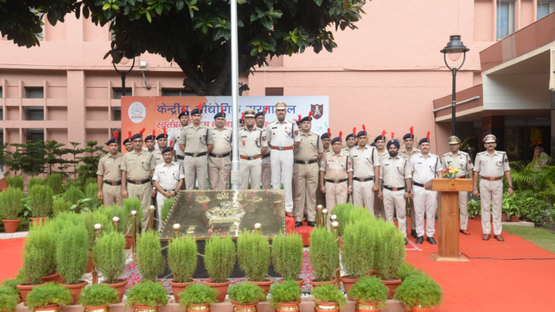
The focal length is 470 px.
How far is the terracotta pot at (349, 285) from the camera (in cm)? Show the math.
Edge pixels: (349, 275), (349, 299)
Real size ≈ 21.6 cm
Size in the image = 299 - 275 = 24 px
Distance from the camera = focal length · real size / size in the image = 470 · 21.6 / 24 = 423.0 cm
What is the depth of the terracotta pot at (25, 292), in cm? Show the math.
Edge pixels: (44, 282), (24, 305)
Real size ≈ 26.1 cm
Size in the image = √((44 - 24)² + (305 - 282)²) = 30 px
Distance from the camera = focal length · real size / size in the image = 470 · 26.1 / 30 = 408.9 cm
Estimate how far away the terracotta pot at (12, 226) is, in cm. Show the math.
Edge pixels: (2, 220), (20, 220)
Real size ≈ 34.7 cm
Size in the image = 20 - 2 = 18 px
Distance from the camera = focal length · real size / size in the image = 470 · 34.7 / 18 = 906.1 cm
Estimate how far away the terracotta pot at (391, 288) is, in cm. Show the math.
Edge pixels: (391, 278), (391, 299)
Real size ≈ 18.6 cm
Size in the image = 299 - 278 = 21 px
Distance from the camera = focal length · real size / size in the image = 470 · 18.6 / 21 = 416.3 cm
